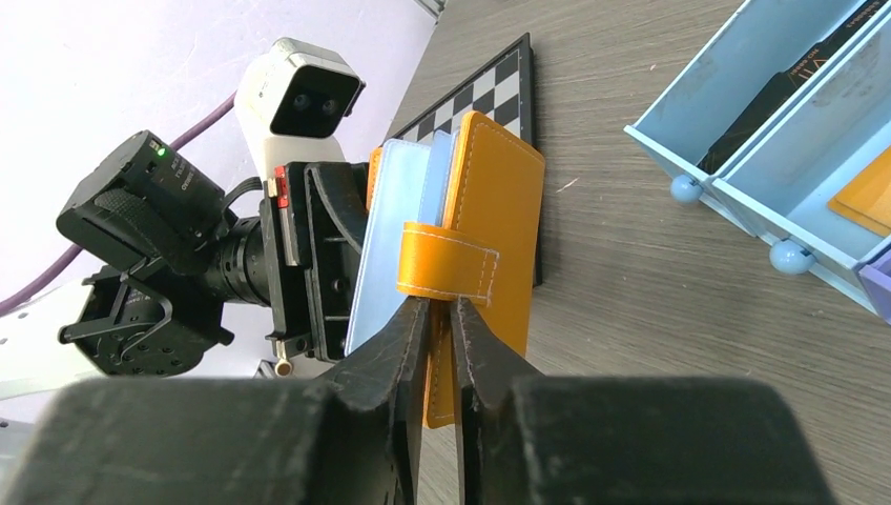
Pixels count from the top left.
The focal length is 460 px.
side offset from the gripper to the card holder at (x=465, y=258)	Right 1 cm.
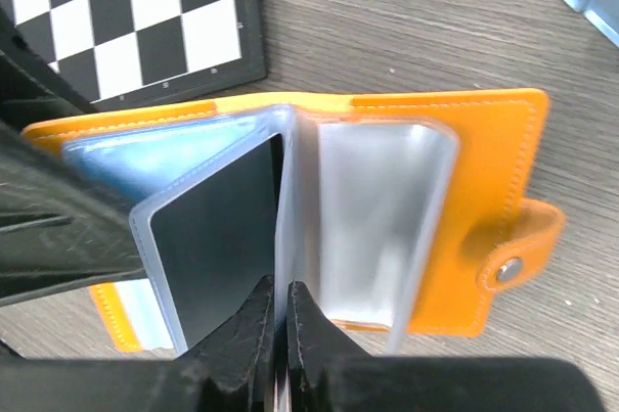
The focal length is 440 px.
side offset from the gripper to the checkered board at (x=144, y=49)	Left 9 cm.
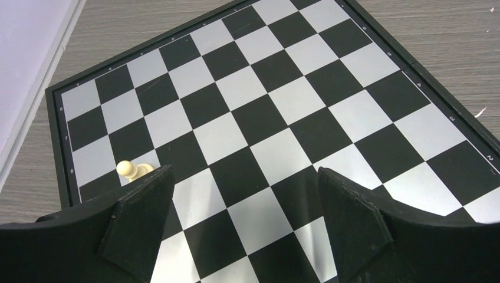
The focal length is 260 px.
side offset from the gripper to the small pawn	Left 8 cm.
